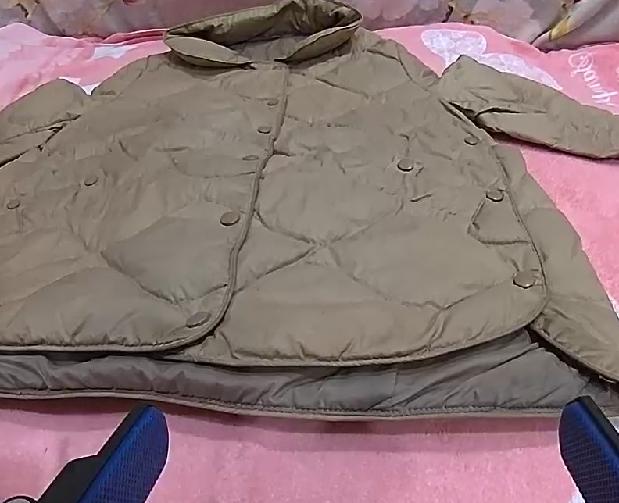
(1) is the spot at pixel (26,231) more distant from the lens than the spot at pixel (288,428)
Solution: yes
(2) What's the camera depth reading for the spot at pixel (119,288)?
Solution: 10.3 in
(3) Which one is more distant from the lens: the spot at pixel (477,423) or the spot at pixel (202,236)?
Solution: the spot at pixel (202,236)
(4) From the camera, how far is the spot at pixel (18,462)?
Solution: 8.3 in
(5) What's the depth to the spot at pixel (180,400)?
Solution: 8.9 in
